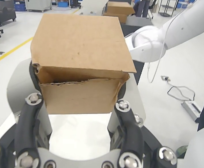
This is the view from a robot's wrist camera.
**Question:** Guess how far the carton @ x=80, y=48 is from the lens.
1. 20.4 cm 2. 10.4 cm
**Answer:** 2

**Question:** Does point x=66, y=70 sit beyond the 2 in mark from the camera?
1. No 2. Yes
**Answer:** 2

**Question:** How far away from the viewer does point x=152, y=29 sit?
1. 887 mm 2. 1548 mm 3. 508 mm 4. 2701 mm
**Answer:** 3

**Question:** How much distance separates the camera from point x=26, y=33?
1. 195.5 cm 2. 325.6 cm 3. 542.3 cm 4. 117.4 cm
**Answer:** 2

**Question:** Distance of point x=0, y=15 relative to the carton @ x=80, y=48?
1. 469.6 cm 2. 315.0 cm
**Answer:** 1

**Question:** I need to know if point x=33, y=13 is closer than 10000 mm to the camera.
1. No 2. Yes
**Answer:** 2

